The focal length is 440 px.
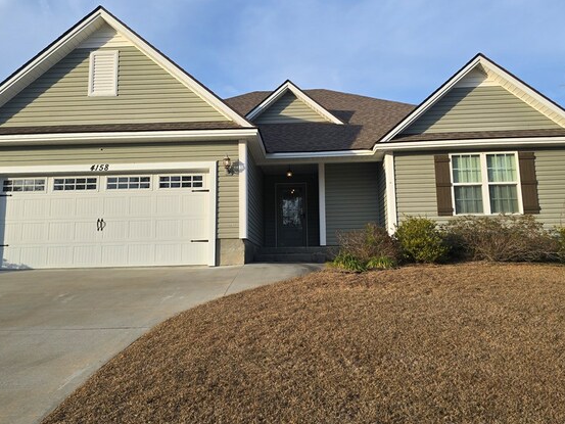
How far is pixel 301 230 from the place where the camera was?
15.0 m

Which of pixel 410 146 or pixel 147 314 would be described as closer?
pixel 147 314

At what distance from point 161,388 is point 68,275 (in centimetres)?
678

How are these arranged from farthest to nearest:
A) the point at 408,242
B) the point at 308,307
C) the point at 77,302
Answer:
the point at 408,242
the point at 77,302
the point at 308,307

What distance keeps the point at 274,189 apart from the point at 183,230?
5105 millimetres

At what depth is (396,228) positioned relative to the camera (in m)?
11.3

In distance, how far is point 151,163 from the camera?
10919 mm

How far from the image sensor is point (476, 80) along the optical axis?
39.2 ft

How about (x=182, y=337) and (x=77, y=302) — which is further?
(x=77, y=302)

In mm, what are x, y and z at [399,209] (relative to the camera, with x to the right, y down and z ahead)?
(3073, -53, 11666)

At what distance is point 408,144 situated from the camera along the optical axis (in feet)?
38.0

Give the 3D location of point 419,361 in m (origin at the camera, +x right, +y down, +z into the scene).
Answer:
(1.29, 1.41, 4.22)

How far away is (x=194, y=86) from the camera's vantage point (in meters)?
11.3

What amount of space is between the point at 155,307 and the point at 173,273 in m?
2.76

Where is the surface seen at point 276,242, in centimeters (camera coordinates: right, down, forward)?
(-21, 103, 1494)

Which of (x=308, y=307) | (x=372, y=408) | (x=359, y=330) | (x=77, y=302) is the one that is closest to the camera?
(x=372, y=408)

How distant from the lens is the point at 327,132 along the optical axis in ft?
46.5

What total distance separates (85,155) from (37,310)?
512 cm

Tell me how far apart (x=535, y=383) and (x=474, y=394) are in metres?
0.61

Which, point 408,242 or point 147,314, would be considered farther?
point 408,242

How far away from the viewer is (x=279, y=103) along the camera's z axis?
15394mm

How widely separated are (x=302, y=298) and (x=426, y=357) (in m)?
2.50

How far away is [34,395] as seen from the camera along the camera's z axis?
158 inches
